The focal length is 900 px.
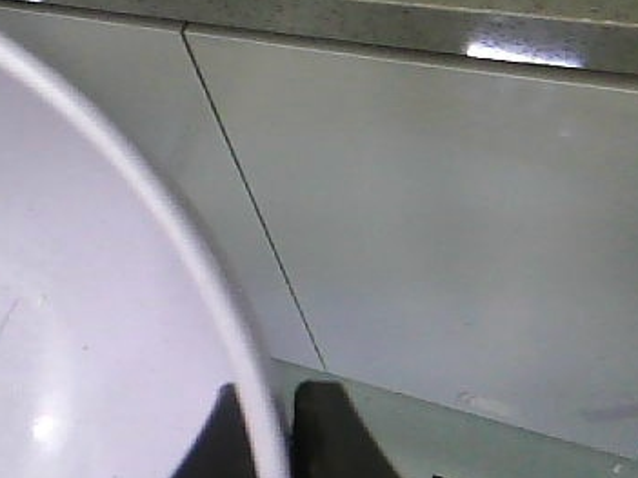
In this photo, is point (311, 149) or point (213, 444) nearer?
point (213, 444)

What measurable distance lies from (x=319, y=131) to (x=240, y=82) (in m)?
0.074

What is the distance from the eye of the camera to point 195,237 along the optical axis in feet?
0.368

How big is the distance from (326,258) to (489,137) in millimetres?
296

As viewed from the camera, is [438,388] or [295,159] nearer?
[295,159]

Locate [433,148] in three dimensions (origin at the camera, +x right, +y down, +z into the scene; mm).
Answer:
(88, -69, 687)

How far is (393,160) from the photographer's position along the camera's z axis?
719 millimetres

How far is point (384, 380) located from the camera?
114.9cm

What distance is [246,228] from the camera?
91.2 centimetres

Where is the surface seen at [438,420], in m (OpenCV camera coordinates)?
(0.166, 0.251, 1.255)

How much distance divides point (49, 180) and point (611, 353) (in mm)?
807

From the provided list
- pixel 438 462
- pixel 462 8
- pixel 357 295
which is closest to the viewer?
pixel 462 8

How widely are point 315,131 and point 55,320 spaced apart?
581 millimetres

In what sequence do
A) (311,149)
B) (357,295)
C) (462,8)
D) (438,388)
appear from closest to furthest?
1. (462,8)
2. (311,149)
3. (357,295)
4. (438,388)

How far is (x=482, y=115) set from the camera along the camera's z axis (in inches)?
24.95

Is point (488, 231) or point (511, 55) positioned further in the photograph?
point (488, 231)

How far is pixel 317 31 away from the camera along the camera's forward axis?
61.0 centimetres

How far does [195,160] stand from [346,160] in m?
0.162

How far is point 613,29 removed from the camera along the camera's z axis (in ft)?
1.706

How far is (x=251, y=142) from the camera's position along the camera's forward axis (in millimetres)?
769

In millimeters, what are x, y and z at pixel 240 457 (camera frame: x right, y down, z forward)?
(-8, 23, 94)

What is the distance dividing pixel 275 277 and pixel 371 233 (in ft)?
0.621

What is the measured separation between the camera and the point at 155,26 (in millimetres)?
677
